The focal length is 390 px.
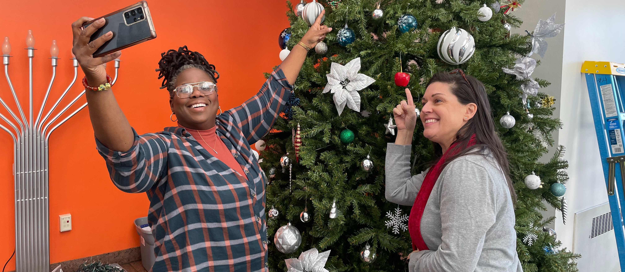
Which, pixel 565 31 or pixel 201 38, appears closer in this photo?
pixel 565 31

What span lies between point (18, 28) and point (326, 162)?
248 cm

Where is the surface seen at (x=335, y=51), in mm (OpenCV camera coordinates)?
(96, -344, 1589)

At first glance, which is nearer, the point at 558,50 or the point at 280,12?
the point at 558,50

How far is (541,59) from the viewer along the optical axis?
7.50 ft

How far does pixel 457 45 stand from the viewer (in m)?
1.37

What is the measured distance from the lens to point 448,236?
1023 mm

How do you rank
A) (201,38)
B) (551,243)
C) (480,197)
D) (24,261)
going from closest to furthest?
(480,197) < (551,243) < (24,261) < (201,38)

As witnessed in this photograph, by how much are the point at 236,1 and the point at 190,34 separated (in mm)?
515

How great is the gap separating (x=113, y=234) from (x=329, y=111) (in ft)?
8.14

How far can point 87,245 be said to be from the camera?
301 centimetres

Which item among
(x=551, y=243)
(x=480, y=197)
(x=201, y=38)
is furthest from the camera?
(x=201, y=38)

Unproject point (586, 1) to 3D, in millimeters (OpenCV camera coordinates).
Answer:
(1633, -800, 2311)

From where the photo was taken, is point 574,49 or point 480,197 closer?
point 480,197

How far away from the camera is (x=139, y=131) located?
311 cm

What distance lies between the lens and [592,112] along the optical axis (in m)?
2.33

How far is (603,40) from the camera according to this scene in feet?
8.32

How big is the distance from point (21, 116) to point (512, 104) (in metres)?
2.95

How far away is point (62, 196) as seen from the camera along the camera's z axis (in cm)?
288

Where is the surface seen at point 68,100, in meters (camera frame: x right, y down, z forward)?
(-1.78, -0.26, 2.84)

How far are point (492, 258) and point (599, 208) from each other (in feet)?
7.06

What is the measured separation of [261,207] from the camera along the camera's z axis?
1252 mm

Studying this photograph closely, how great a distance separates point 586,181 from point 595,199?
0.22 meters
